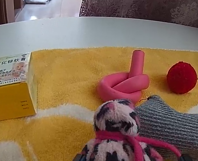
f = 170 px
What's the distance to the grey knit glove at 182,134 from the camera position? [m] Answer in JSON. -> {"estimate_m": 0.113}
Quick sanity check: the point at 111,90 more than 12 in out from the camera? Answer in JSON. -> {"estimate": false}
